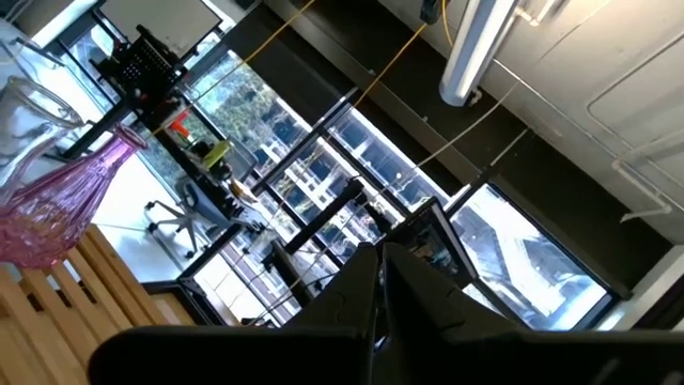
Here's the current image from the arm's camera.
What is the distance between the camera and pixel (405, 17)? It's 3.56 m away.
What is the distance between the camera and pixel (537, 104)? It's 3.14 m away.
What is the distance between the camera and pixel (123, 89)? It's 2.34 m away.
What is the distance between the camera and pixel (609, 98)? It's 2.56 m away.
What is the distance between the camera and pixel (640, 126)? It's 2.56 m away.
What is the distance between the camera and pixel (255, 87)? It's 3.76 m away.
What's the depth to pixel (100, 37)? Its depth is about 3.61 m.
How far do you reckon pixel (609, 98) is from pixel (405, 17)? Just about 2.02 m.
